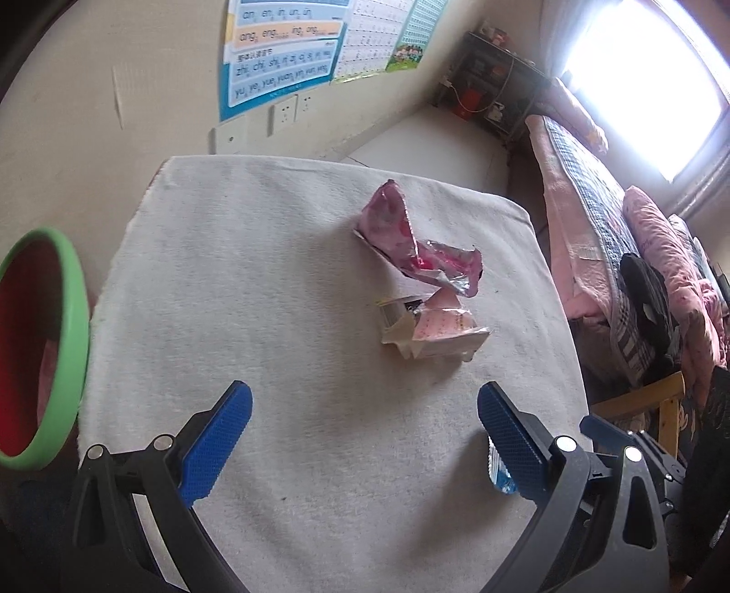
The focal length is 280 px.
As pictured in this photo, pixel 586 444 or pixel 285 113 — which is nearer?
pixel 586 444

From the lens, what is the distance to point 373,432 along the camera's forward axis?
0.630 feet

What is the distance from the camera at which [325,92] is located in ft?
2.009

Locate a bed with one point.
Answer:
(606, 236)

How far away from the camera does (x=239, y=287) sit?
21.2 centimetres

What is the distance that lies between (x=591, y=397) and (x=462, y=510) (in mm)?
512

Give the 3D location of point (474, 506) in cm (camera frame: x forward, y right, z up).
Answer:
(18.0, 9.2, -16.8)

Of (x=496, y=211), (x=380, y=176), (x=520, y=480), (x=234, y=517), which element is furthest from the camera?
(x=496, y=211)

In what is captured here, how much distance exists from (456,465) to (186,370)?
0.727 ft

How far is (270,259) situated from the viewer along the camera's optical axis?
0.231m

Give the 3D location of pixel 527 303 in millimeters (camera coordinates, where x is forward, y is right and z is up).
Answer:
(301, 197, 6)

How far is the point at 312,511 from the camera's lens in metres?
0.153

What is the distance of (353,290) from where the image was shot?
240mm

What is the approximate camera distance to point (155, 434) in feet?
0.467

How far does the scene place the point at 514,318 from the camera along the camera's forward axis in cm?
28.3

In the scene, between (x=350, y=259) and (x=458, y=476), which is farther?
(x=350, y=259)

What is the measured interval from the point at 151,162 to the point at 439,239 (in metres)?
0.459

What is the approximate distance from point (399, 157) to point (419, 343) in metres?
1.224
